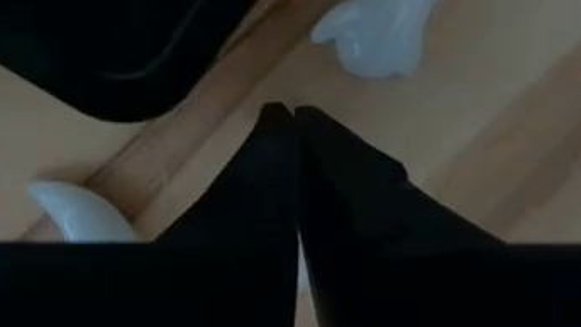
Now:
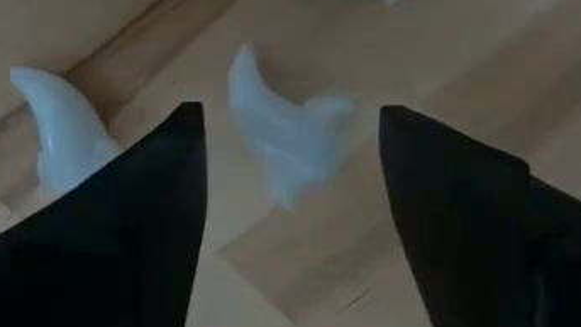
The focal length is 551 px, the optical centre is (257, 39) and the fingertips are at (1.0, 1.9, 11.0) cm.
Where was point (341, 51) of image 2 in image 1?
[365, 125]
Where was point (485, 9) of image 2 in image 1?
[503, 65]
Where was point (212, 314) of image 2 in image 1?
out of view
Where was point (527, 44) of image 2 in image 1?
[546, 91]
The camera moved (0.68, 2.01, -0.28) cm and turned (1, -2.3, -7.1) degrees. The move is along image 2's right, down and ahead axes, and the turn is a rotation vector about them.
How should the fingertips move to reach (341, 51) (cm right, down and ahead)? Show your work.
Same point in image 1: (365, 125)
Lens distortion: small
Without the rotation = (365, 125) rotated by (-1, 2.3, 7.1) degrees = (376, 150)
Shift in y = 150 − 51 = 99 px
Pixels from centre = 150 − 39 = 111 px
Depth = (focal length × move down − pixels from centre × move ahead) ÷ shift = (551 × 2.01 − 111 × (-0.28)) ÷ 99 = (1107.51 − (-31.08)) ÷ 99 = 1138.59 ÷ 99 = 11.5 cm
Right of the camera = (x − centre x) × depth ÷ focal length = (341 − 257) × 11.5 ÷ 551 = 1.8 cm
Down from the camera = (y − centre y) × depth ÷ focal length = (51 − 39) × 11.5 ÷ 551 = 0.3 cm
From the fingertips = (right, down, depth) − fingertips = (1.8, 0.3, 11.5) − (1.0, 1.9, 11.0) = (0.8, -1.6, 0.5) cm
If I closed now, would that point be between the fingertips? maybe
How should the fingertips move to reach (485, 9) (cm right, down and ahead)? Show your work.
Same point in image 1: (503, 65)
Lens distortion: small
Without the rotation = (503, 65) rotated by (-1, 2.3, 7.1) degrees = (525, 107)
Shift in y = 107 − 9 = 98 px
Pixels from centre = 107 − 39 = 68 px
Depth = (focal length × move down − pixels from centre × move ahead) ÷ shift = (551 × 2.01 − 68 × (-0.28)) ÷ 98 = (1107.51 − (-19.04)) ÷ 98 = 1126.55 ÷ 98 = 11.5 cm
Right of the camera = (x − centre x) × depth ÷ focal length = (485 − 257) × 11.5 ÷ 551 = 4.8 cm
Down from the camera = (y − centre y) × depth ÷ focal length = (9 − 39) × 11.5 ÷ 551 = -0.6 cm
From the fingertips = (right, down, depth) − fingertips = (4.8, -0.6, 11.5) − (1.0, 1.9, 11.0) = (3.8, -2.5, 0.5) cm
If I closed now, would that point be between the fingertips? no
